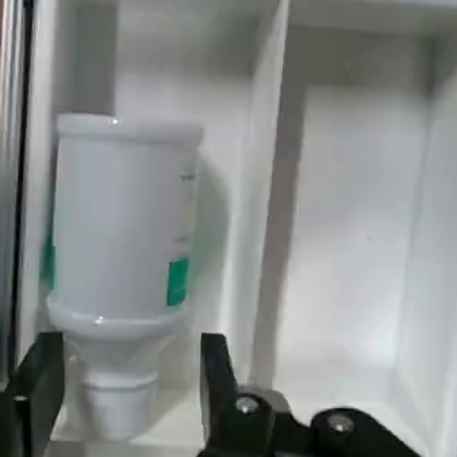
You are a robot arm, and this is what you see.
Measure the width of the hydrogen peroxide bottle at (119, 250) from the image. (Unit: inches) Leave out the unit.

1.6

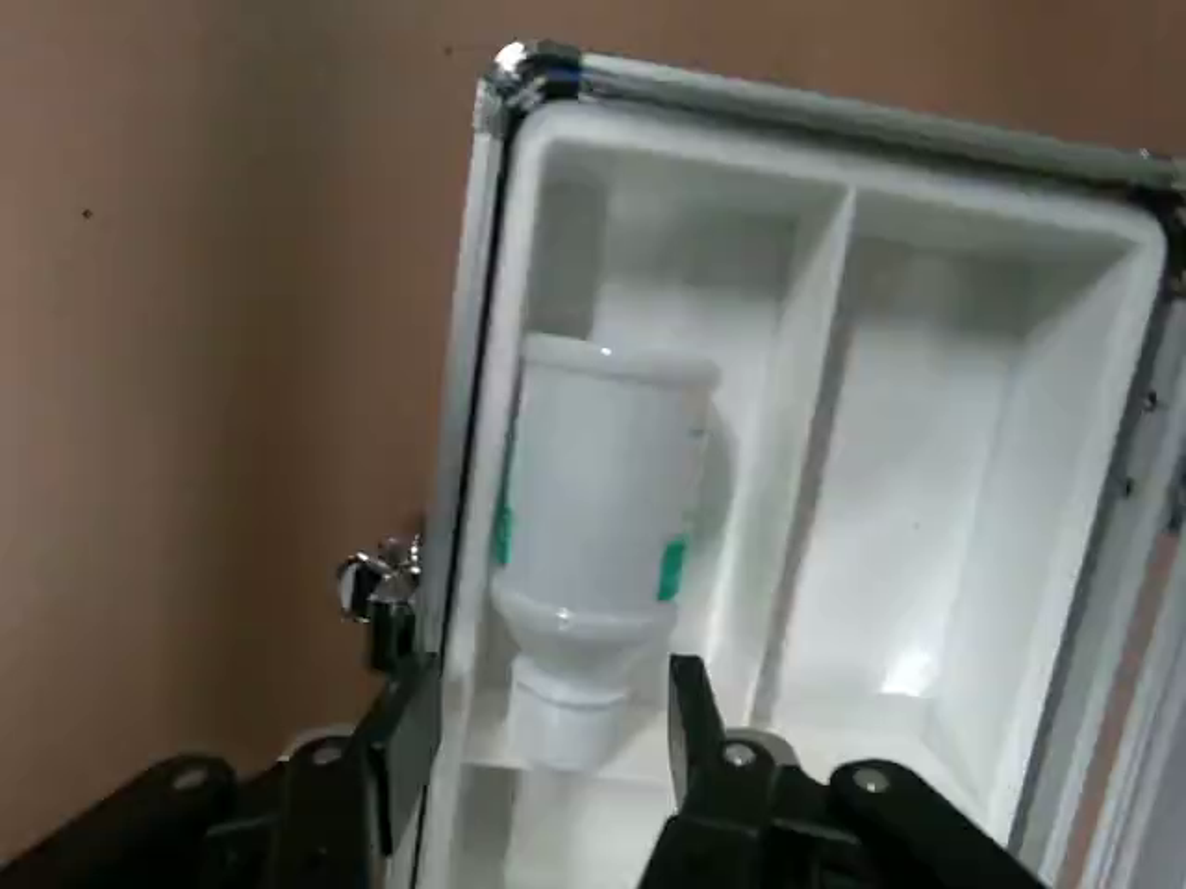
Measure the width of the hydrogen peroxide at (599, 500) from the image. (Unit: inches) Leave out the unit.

1.7

